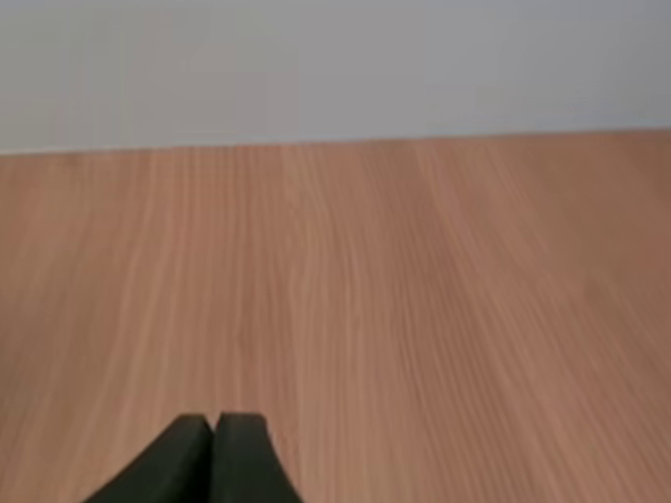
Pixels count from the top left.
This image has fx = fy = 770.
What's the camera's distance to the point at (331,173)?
454 mm
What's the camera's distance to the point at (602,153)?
477 mm
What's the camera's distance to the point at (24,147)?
473 mm
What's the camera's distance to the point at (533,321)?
346 mm
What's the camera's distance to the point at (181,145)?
482 mm
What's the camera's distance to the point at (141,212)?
417 mm
